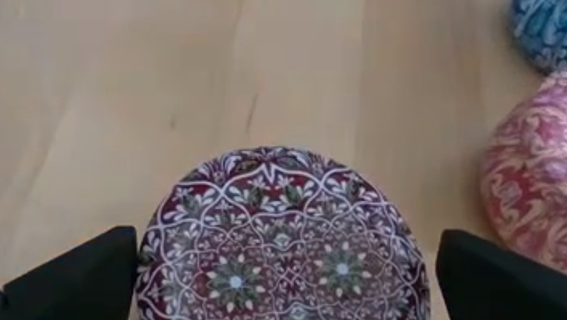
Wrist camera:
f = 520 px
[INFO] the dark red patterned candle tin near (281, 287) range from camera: 10.1 cm
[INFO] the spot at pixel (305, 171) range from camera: 11.3 cm
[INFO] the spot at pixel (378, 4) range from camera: 21.4 cm
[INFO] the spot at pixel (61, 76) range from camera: 16.6 cm
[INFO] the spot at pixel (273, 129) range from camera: 17.3 cm
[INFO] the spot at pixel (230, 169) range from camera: 11.1 cm
